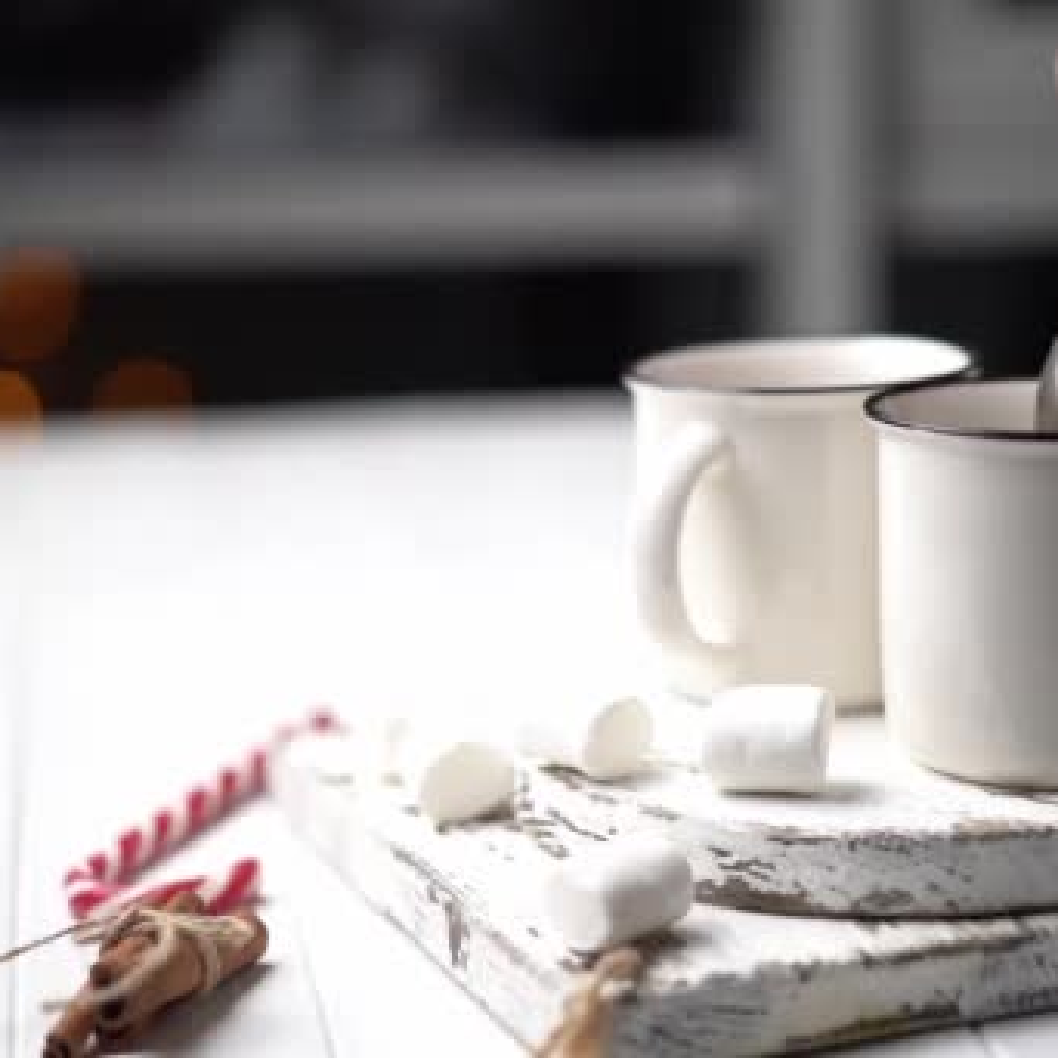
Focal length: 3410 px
Before I do anything, I need to know how wide the marshmallow @ (617, 892) is.
0.8 inches
Which is nearer in depth, the marshmallow @ (617, 892) or the red striped candy cane straw @ (180, 827)?
the marshmallow
Report the longest visible dimension of the marshmallow @ (617, 892).
1.2 inches
Say the depth of the second white mug @ (765, 508).
31.2 inches
